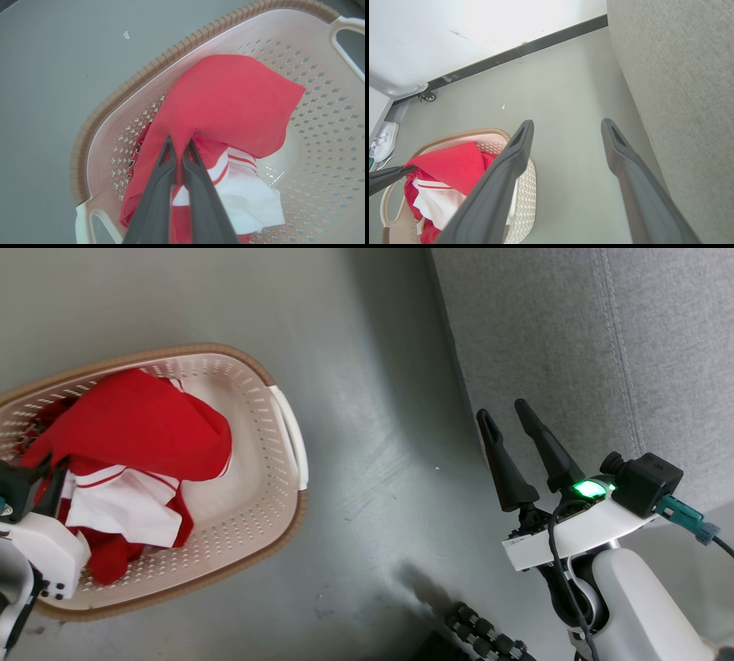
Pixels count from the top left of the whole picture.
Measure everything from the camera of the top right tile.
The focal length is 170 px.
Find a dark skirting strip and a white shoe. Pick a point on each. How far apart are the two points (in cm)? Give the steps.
Dark skirting strip: pixel (530, 48), depth ≈ 65.3 cm
White shoe: pixel (383, 140), depth ≈ 64.3 cm
Offset in the image plane ≈ 68.2 cm
Depth offset = 65.3 − 64.3 = 1.0 cm
Distance = √(offset in the image plane² + depth offset²) = √(68.2² + 1.0²) = 68.2 cm
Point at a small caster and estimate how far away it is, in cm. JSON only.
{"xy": [428, 97], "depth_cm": 71.0}
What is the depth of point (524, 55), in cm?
67.3
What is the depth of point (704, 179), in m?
0.132
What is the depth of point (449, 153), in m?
0.327
